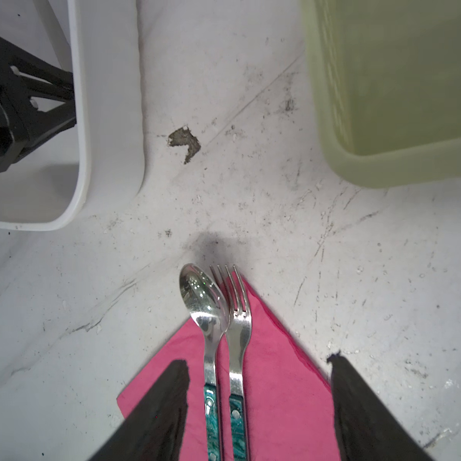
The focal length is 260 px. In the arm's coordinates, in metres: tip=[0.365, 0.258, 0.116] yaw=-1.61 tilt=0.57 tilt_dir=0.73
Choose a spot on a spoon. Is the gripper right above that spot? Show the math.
Spoon: pixel (204, 301)
Going straight down, the gripper lands at: (308, 289)
Error right in the image ~ -0.072 m
Error up in the image ~ -0.011 m
Image right, in the arm's axes = (cos(yaw), sin(yaw)) = (cos(-1.61), sin(-1.61)) = (-0.039, -0.999)
Image up, in the arm's axes = (-sin(yaw), cos(yaw)) = (0.999, -0.039)
Move = error right * image right + error up * image up = -0.072 * (-0.039, -0.999) + (-0.011) * (0.999, -0.039) = (-0.008, 0.072) m
Goal = tip + move = (0.365, 0.258) + (-0.008, 0.072) = (0.357, 0.330) m
Length of the move = sqrt((-0.008)**2 + 0.072**2) = 0.072 m
Lined up (within 0.02 m)? 0.072 >= 0.02, so no
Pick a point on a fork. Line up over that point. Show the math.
Fork: pixel (241, 319)
Going straight down, the gripper lands at: (308, 289)
Error right in the image ~ -0.051 m
Error up in the image ~ -0.027 m
Image right, in the arm's axes = (cos(yaw), sin(yaw)) = (cos(-1.61), sin(-1.61)) = (-0.039, -0.999)
Image up, in the arm's axes = (-sin(yaw), cos(yaw)) = (0.999, -0.039)
Move = error right * image right + error up * image up = -0.051 * (-0.039, -0.999) + (-0.027) * (0.999, -0.039) = (-0.025, 0.052) m
Goal = tip + move = (0.365, 0.258) + (-0.025, 0.052) = (0.340, 0.310) m
Length of the move = sqrt((-0.025)**2 + 0.052**2) = 0.058 m
Lined up to begin with (within 0.02 m)? 0.058 >= 0.02, so no
